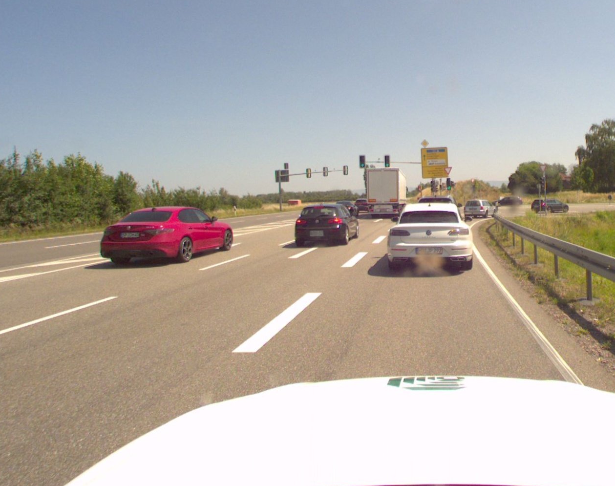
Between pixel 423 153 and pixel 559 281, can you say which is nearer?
pixel 559 281

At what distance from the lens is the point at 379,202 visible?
36.8 meters

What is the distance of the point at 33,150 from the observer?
32.2m

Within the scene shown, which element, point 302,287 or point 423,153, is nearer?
point 302,287

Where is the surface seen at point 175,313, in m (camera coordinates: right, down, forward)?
(-1.71, 0.94, 7.34)

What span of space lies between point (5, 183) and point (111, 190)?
7.48 meters

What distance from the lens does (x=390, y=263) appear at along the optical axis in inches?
397

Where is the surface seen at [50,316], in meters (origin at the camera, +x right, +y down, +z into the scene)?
(-3.36, 0.95, 7.65)

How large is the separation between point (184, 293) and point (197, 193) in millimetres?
42866

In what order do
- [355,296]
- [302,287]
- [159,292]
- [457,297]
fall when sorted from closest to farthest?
[457,297] < [355,296] < [302,287] < [159,292]

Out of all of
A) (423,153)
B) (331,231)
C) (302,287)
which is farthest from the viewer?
(423,153)

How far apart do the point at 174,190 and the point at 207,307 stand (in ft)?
143

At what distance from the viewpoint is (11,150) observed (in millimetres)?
29794

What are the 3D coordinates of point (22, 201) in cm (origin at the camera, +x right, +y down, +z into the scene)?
(-1444, -237, 2923)

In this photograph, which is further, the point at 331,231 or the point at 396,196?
the point at 396,196

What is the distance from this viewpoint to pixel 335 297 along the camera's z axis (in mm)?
7629

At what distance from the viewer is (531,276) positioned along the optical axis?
874cm

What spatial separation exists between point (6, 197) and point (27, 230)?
2135mm

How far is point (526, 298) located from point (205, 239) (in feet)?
33.0

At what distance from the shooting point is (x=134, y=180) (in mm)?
38842

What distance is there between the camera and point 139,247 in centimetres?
1213

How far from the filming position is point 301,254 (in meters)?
14.2

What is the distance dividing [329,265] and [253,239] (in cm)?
981
